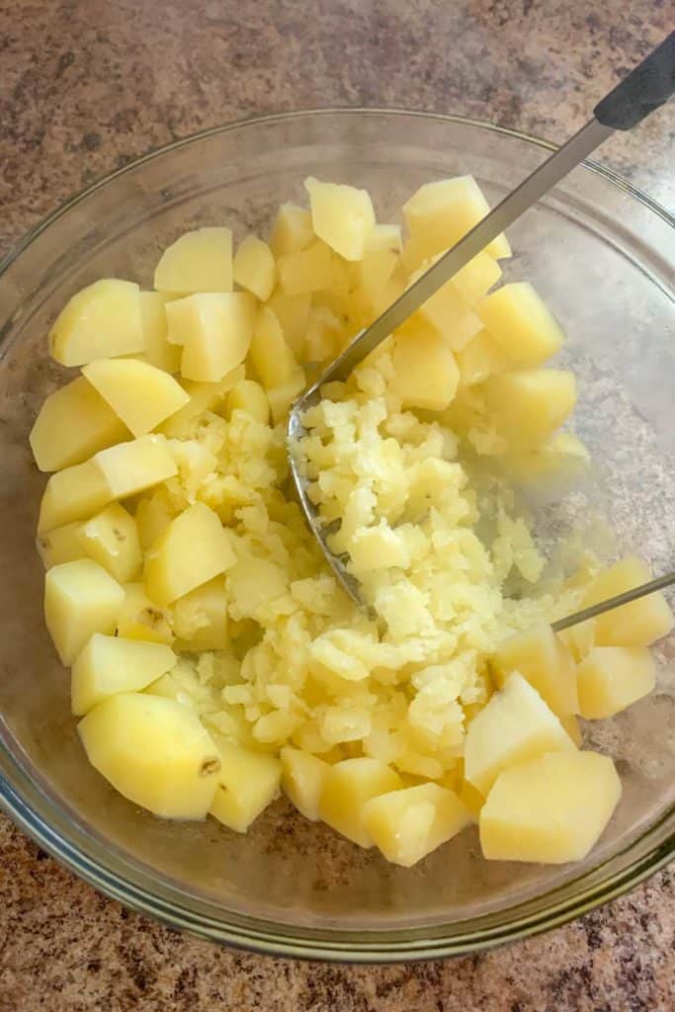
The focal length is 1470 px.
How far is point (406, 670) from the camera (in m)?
0.48
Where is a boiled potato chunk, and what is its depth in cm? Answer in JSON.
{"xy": [549, 807], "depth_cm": 44.1}
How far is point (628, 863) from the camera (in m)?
0.45
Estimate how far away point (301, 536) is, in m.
0.52
